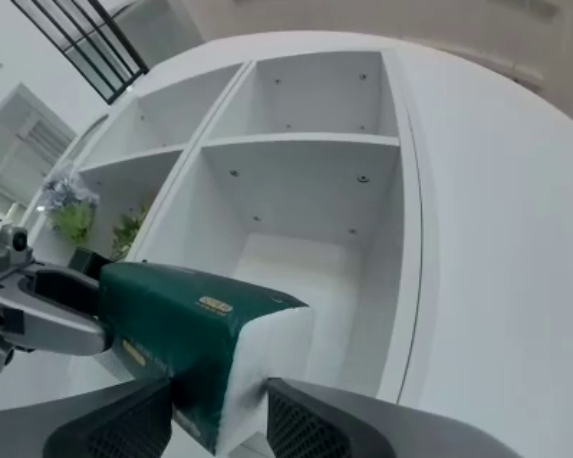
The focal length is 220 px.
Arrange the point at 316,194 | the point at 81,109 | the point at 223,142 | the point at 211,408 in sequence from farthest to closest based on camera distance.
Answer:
the point at 81,109
the point at 316,194
the point at 223,142
the point at 211,408

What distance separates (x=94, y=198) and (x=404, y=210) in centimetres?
58.7

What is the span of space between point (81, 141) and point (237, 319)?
2.937 ft

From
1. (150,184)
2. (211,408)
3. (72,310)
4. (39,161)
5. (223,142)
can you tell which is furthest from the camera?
(39,161)

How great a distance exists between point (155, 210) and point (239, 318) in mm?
242

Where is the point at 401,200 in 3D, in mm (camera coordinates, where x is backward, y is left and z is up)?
(-208, -109, 29)

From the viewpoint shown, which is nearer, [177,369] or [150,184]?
[177,369]

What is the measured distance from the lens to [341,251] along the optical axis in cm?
43.8

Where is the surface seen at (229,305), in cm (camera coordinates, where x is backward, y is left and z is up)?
(-8.2, 2.2, -3.1)

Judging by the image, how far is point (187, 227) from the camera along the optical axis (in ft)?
0.940

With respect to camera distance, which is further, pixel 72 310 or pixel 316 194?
pixel 316 194

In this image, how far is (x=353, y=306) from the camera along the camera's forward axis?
0.380 m

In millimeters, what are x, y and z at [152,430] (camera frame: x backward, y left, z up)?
(-52, 49, -80)

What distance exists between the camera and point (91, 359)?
365 mm

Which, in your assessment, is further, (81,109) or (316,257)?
(81,109)

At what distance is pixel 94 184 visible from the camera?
1.433ft

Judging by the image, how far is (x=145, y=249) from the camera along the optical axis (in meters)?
0.220

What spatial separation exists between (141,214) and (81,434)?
514mm

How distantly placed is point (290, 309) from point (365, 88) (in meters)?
0.528

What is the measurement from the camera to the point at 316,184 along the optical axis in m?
0.322

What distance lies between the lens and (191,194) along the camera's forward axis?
0.290m

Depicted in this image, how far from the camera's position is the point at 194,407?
6.7cm

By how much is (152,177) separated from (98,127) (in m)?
0.465
